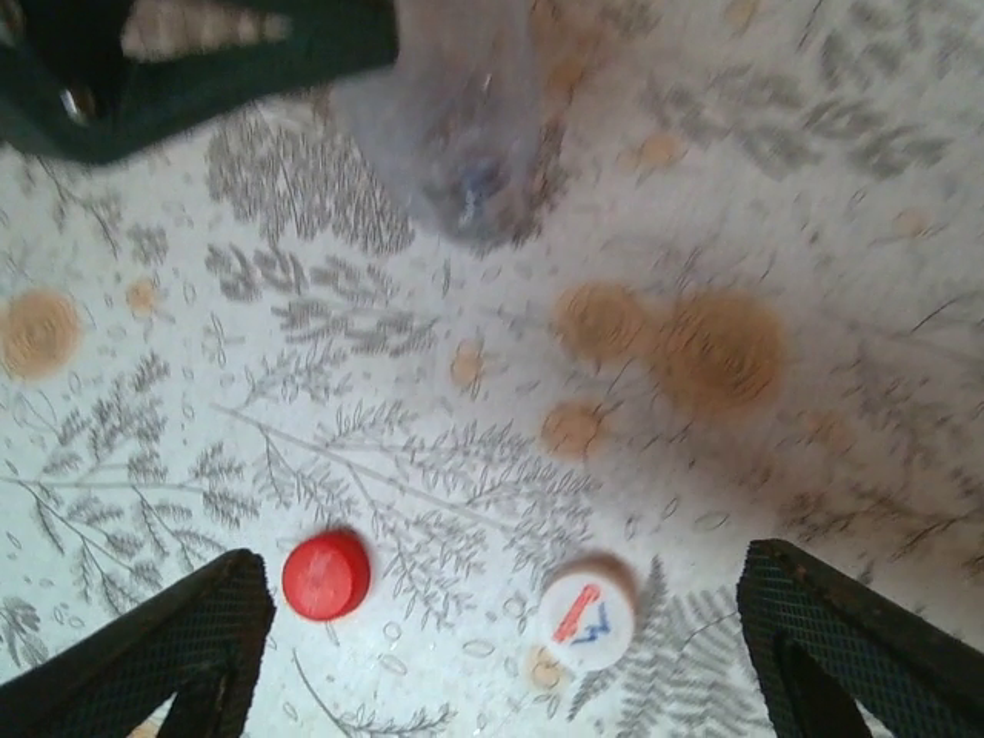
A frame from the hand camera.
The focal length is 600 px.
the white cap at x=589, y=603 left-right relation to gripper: right
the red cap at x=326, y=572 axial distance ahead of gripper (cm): 8.5
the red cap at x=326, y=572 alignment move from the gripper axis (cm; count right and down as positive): (-6.1, 8.5)
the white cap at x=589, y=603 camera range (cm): 19.1
